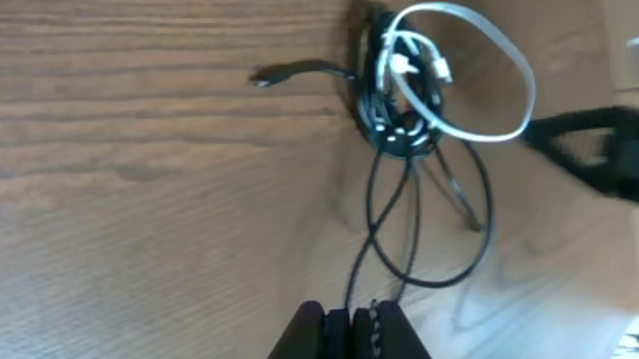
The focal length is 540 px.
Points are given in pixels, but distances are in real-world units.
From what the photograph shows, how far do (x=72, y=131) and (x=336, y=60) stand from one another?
0.207m

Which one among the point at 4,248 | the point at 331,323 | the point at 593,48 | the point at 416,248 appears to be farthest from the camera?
the point at 593,48

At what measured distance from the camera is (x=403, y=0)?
0.478 metres

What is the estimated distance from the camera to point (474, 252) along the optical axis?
0.548 metres

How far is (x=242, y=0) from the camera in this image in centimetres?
35.8

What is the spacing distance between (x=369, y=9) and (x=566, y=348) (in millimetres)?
524

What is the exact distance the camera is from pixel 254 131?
0.363 m

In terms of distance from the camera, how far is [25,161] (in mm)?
269

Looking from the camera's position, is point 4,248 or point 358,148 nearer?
point 4,248

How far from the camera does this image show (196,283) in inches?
13.03

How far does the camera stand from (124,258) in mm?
302

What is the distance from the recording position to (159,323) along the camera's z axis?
1.034ft

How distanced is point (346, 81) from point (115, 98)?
18.7cm

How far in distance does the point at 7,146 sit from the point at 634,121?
380 millimetres

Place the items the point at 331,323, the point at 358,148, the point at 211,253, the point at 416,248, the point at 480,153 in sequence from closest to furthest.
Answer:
the point at 331,323
the point at 211,253
the point at 358,148
the point at 416,248
the point at 480,153

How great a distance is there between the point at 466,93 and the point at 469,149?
59 mm

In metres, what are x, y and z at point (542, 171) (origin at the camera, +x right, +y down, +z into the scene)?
(0.284, -0.011, 0.669)

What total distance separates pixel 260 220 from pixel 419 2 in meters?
0.272

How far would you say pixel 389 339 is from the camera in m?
0.078

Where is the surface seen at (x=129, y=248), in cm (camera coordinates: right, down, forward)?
(-10.3, 3.8, 30.4)

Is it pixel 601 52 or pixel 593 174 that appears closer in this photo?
pixel 593 174

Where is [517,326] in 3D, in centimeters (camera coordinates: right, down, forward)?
(22.5, 16.6, 60.7)

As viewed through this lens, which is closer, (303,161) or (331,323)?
(331,323)
